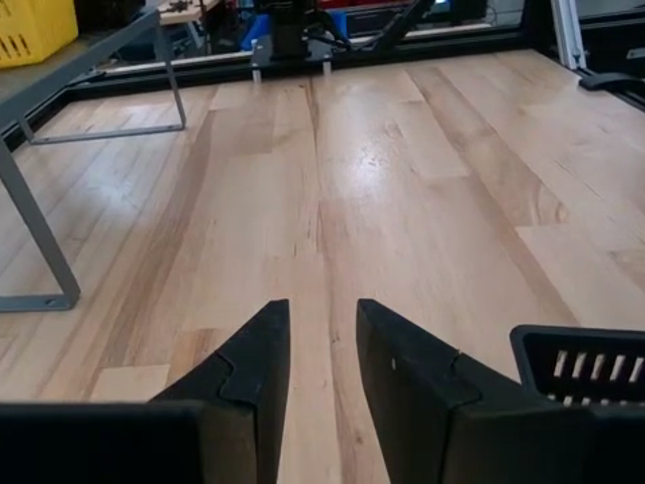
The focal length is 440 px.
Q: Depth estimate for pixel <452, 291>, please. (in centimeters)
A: Pixel <452, 291> sits 27.9cm from the camera.
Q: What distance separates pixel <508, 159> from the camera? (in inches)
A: The range from the camera to pixel <508, 159> is 16.0in.
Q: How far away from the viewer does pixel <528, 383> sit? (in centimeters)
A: Looking through the camera, pixel <528, 383> is about 17.0cm away.
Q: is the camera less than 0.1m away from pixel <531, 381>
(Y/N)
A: N
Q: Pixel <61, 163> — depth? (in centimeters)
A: Seen from the camera, pixel <61, 163> lies at a depth of 48.5cm.
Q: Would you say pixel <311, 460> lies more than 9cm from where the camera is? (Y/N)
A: Y
